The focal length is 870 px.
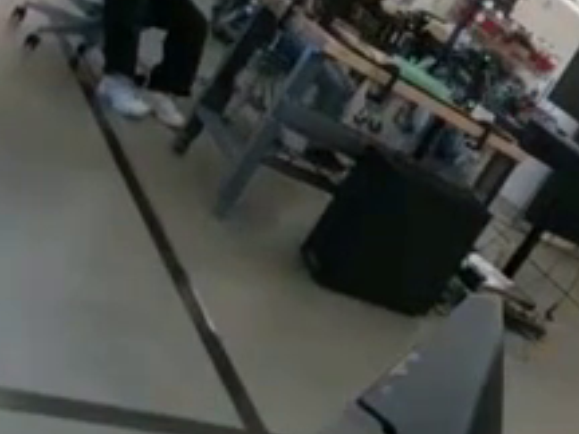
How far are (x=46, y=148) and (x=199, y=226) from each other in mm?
578

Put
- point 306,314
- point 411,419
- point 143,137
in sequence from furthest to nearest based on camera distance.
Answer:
point 143,137, point 306,314, point 411,419

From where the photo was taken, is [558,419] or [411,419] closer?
[411,419]

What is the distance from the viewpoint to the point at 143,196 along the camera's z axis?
3.290 m

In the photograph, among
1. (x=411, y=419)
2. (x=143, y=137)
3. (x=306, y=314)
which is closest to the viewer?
(x=411, y=419)

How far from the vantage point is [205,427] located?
2211 millimetres

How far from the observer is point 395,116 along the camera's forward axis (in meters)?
3.775

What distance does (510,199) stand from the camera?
4.098 meters

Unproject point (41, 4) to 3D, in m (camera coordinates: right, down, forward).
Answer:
(-1.107, -0.991, 4.358)

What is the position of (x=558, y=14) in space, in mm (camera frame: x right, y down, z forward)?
(1454, -1108, 4531)

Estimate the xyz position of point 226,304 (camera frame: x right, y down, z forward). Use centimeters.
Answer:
(-17.8, 26.8, 282.4)

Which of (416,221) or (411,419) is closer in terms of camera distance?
(411,419)

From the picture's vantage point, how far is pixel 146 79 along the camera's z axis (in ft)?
13.605

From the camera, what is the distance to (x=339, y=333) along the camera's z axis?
3075mm

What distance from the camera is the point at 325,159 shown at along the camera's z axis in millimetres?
4332

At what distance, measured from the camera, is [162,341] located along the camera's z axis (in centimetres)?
248.8

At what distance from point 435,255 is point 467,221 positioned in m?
0.192

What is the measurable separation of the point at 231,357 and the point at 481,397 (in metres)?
2.501

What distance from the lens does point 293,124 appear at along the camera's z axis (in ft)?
12.136

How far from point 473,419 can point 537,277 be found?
4.593 m

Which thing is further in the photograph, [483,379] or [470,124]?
[470,124]

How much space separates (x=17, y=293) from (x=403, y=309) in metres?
1.658

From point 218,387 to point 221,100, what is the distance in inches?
83.86
